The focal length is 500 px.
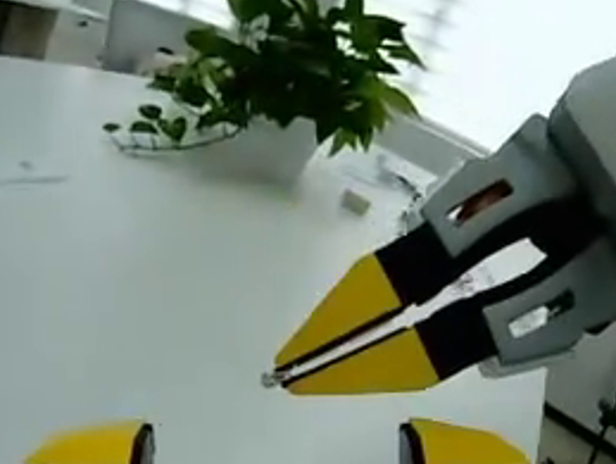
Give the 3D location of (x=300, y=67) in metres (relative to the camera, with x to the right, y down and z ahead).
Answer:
(-0.009, -0.257, 0.762)

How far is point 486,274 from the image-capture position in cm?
91.3

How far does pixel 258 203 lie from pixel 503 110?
185.1 cm

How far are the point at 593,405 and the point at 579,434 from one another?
15.7 centimetres

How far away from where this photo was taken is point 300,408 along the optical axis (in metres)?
0.358

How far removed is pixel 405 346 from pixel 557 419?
246.5 cm

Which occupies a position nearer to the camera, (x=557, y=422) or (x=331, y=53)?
(x=331, y=53)

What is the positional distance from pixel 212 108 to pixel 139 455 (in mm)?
720

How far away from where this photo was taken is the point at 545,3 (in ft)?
6.731

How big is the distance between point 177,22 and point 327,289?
1.498m

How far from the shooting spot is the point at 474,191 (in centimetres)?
16.9

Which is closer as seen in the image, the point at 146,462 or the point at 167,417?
the point at 146,462

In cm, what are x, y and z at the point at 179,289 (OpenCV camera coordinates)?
(-11.3, 5.1, 43.2)

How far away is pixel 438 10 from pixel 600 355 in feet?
6.065

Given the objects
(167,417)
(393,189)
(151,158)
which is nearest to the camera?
(167,417)

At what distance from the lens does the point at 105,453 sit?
0.279 feet

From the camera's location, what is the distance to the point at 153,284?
0.419 m

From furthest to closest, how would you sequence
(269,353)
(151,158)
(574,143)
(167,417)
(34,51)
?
(34,51) > (151,158) > (269,353) > (167,417) > (574,143)

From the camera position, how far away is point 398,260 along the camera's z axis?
6.49 inches

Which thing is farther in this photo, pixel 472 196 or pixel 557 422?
pixel 557 422

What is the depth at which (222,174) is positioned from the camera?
78.9 cm

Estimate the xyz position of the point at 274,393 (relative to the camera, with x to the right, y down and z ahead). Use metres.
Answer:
(-0.023, 0.120, 0.361)

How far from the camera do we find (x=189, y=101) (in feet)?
2.473
